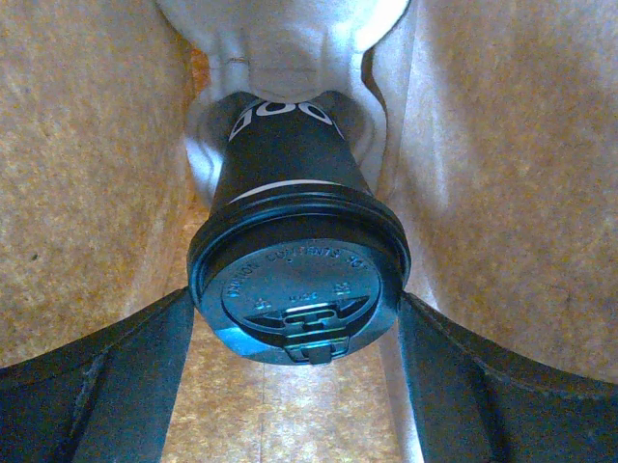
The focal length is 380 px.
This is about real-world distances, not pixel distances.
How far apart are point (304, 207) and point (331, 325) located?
4.6 centimetres

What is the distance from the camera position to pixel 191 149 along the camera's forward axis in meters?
0.223

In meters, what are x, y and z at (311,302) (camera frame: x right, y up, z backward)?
(-0.001, -0.023, -0.127)

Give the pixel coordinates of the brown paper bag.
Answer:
(78,145)

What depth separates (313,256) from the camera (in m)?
0.112

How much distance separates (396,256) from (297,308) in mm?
38

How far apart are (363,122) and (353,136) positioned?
1.0 cm

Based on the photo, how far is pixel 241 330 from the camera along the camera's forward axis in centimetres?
12.7

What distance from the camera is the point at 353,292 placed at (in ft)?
0.417

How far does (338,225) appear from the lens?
0.114 m

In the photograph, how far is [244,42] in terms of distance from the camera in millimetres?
206

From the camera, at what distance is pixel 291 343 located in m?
0.135

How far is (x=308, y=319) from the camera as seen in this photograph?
131 millimetres

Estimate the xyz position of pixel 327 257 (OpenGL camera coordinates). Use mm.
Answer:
(4, -7, -114)

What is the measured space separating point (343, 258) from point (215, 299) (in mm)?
42

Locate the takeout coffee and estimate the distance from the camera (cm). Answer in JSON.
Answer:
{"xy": [300, 280], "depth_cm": 12.0}
